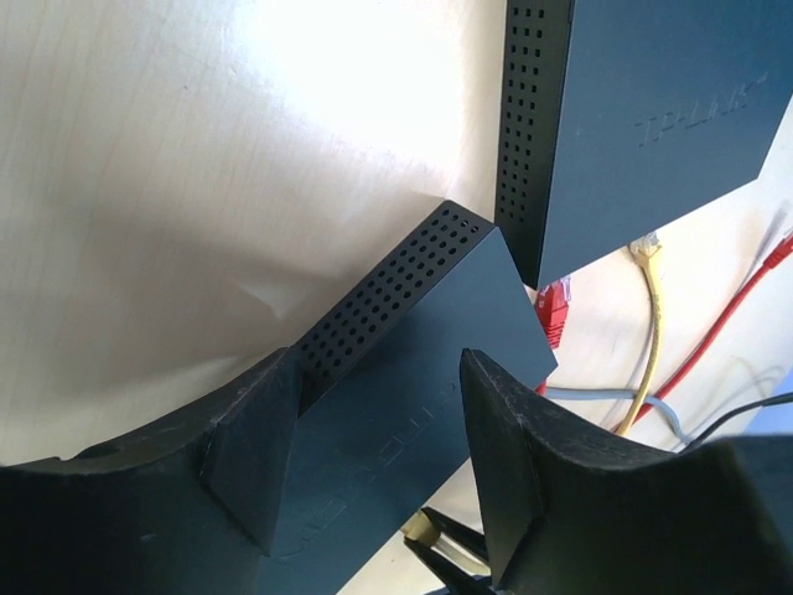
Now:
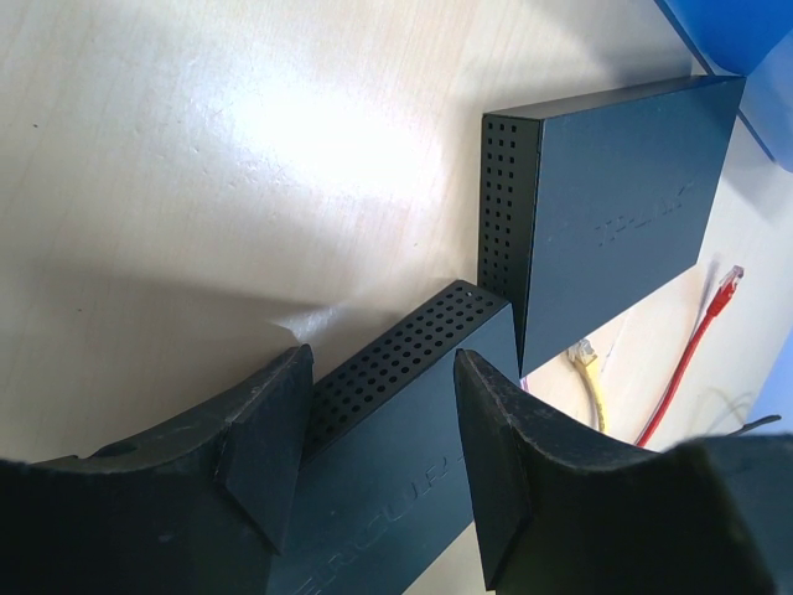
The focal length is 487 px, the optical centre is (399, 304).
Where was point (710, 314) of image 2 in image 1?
[767, 265]
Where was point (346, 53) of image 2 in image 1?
out of view
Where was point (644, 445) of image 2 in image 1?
[669, 394]
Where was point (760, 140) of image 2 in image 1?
out of view
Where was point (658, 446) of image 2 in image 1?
[681, 399]
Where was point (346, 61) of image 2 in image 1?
out of view
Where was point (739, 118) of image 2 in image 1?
out of view
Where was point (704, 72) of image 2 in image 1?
out of view
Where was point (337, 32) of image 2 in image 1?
out of view
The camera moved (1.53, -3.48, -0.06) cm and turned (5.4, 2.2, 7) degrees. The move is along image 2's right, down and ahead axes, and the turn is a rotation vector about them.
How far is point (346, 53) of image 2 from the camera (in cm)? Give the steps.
Match in image 1: out of view, so can't triangulate
Depth by eye ≈ 12.3 cm
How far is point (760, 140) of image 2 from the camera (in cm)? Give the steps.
Match in image 1: out of view, so can't triangulate
Depth by eye ≈ 33.7 cm
